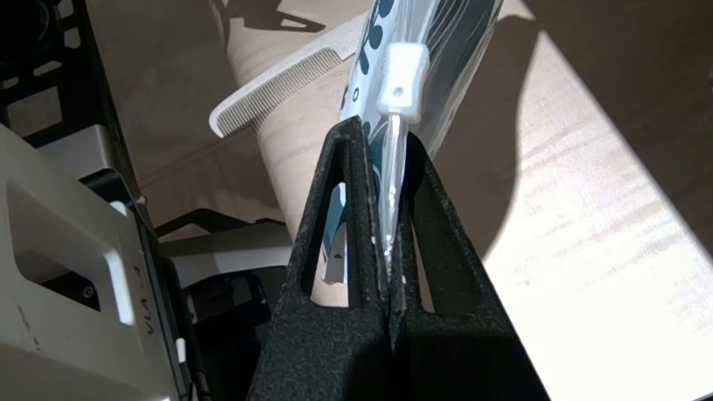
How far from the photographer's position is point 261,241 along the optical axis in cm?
91.6

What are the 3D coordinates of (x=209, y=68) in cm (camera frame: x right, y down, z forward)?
(-38.8, -34.5, 142.9)

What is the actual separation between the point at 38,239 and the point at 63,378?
0.345 feet

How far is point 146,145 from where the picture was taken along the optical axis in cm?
137.6

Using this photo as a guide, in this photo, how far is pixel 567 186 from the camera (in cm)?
33.4

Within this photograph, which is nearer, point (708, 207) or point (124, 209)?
point (708, 207)

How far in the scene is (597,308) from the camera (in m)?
0.308

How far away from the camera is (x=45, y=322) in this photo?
28.9cm

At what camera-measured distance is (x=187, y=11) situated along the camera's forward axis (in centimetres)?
152.8

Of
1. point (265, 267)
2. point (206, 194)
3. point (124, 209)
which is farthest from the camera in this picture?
point (206, 194)

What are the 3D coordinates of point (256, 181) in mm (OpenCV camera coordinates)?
(-231, -45, 1273)

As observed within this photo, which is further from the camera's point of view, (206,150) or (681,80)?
(206,150)

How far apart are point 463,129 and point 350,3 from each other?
0.133 m

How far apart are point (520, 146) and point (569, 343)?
0.116 meters

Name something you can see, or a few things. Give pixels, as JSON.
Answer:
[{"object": "white slider", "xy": [402, 84]}]

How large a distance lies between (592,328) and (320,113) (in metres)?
0.206

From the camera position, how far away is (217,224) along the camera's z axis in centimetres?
96.5

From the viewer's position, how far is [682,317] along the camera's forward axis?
0.302 m
